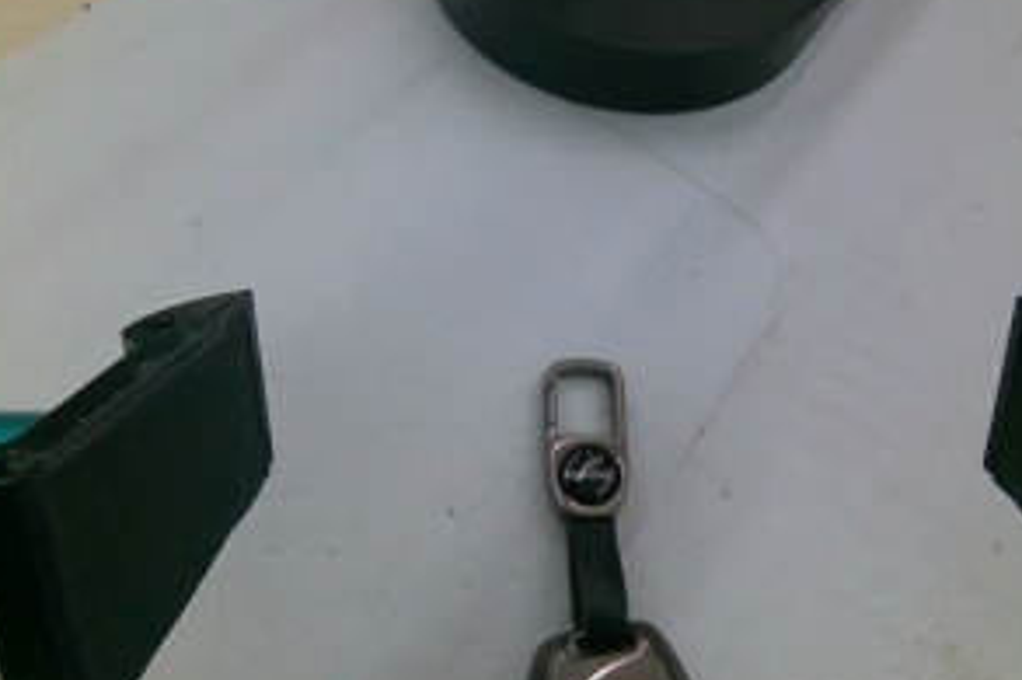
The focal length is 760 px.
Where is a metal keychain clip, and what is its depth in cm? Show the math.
Pixel: (584, 455)
Opposite edges: (585, 360), (585, 514)
Size in pixels = 514 − 360 = 154 px
Real size ≈ 4.1 cm
Distance = focal length × real size / size in pixels = 760 × 4.1 / 154 = 20.2 cm
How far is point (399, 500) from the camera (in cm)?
18.7
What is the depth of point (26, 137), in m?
0.223
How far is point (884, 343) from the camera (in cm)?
22.4
